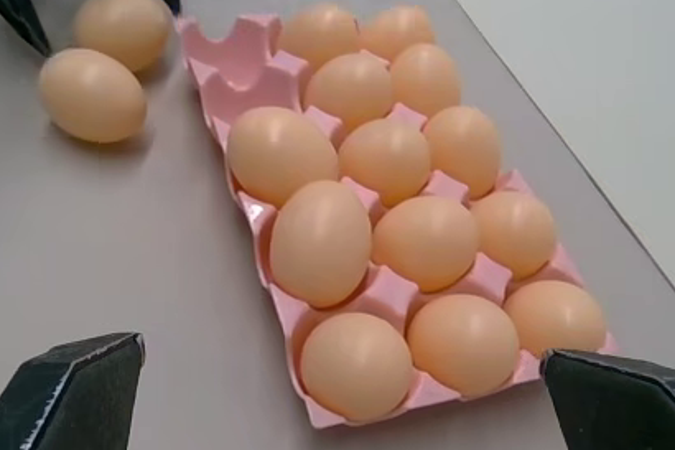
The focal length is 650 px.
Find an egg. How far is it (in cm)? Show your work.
Location: (354, 363)
Opposite edges: (307, 338), (407, 391)
Size in the image = sqrt((407 - 307)^2 + (391 - 338)^2) = 113 px
True size ≈ 4.0 cm
Distance from the camera = focal length * true size / size in the image = 650 * 4.0 / 113 = 23.0 cm
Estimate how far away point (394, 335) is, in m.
0.230
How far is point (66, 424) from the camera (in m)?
0.069
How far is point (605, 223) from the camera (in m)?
0.349
